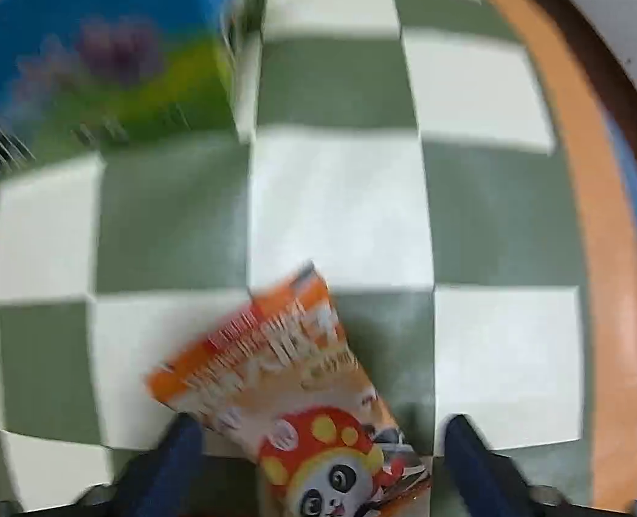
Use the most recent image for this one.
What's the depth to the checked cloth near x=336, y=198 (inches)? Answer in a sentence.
I'd say 7.1 in.
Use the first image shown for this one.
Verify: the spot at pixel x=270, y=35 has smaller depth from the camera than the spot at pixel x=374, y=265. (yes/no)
No
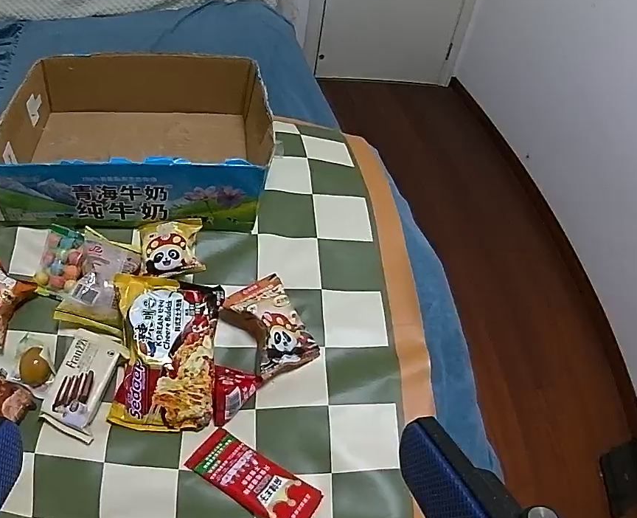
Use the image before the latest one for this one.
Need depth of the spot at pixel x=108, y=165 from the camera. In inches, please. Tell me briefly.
Looks like 7.4 in.
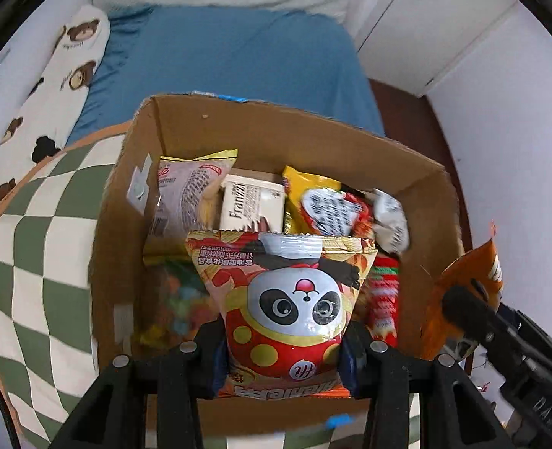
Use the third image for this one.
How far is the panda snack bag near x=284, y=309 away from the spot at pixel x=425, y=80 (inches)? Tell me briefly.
Roughly 87.3 in in a straight line.
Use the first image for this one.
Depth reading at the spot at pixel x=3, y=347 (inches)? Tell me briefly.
Roughly 6.5 in.
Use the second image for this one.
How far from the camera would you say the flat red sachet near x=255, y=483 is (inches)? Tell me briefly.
15.4 in or so.
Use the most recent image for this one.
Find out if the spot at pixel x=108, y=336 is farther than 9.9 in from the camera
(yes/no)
No
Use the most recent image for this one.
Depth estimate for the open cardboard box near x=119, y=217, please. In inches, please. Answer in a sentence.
It's roughly 5.8 in from the lens.
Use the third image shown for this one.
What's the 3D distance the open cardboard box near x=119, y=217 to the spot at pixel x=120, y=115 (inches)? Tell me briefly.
Around 26.9 in.
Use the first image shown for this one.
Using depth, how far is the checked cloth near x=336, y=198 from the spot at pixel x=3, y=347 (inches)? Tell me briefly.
roughly 8.6 in
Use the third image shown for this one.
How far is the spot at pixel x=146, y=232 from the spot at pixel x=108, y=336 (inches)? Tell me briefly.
roughly 4.3 in
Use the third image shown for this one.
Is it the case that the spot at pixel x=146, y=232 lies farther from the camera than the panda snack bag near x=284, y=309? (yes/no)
Yes
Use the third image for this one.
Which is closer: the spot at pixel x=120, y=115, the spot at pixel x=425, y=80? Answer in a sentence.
The nearer one is the spot at pixel x=120, y=115.
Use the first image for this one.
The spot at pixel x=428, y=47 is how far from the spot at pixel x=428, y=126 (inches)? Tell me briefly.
Straight line: 2.6 in.
